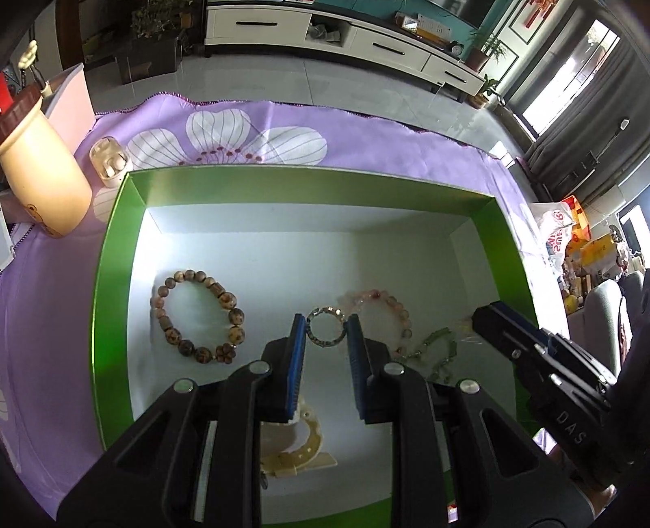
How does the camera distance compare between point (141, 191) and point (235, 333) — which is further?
point (235, 333)

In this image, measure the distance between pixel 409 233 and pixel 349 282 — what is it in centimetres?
7.9

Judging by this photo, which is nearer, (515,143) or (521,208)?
(521,208)

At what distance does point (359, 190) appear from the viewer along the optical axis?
6.16 inches

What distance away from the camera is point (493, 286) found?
185 millimetres

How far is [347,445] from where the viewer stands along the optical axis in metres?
0.139

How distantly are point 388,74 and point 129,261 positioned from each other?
189.5cm

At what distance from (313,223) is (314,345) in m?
0.089

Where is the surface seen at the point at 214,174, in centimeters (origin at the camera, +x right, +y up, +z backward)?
(-6.1, 4.6, -12.3)

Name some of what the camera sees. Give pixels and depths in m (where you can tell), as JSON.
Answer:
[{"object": "green box", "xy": [122, 251], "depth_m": 0.103}, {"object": "plastic bag", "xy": [555, 231]}]

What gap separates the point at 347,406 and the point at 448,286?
14.0 cm

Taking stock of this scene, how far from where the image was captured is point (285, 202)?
0.159 m

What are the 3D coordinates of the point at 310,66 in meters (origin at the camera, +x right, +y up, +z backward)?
(-0.089, 1.170, -1.194)

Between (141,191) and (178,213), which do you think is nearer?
(141,191)

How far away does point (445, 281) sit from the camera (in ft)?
0.703

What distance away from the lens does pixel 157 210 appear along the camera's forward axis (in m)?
0.137

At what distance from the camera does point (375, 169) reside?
0.843ft

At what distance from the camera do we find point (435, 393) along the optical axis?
72mm
